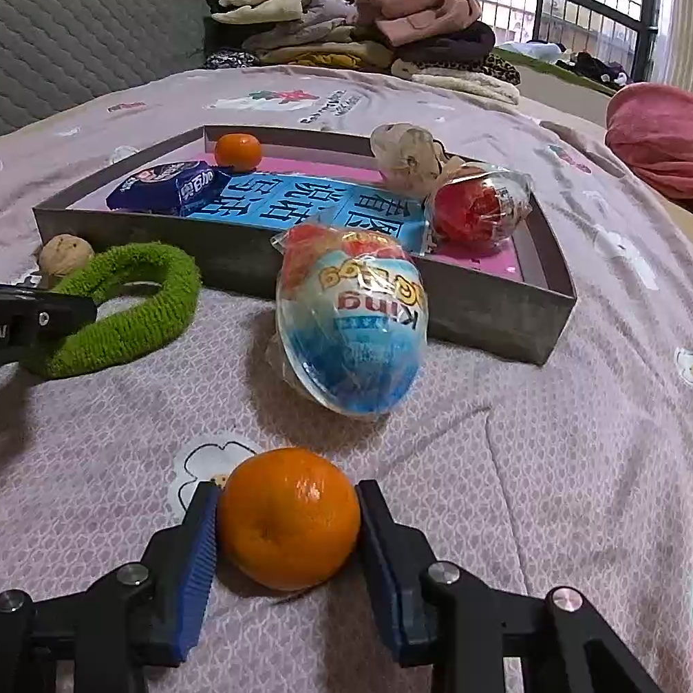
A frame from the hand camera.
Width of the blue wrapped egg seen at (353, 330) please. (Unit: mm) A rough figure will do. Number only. 47
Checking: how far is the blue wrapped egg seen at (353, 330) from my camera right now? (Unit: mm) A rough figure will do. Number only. 118
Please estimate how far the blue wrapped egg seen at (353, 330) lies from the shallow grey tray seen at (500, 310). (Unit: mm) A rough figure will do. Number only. 83
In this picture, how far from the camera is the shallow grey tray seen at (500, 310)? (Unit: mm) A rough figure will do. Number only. 159
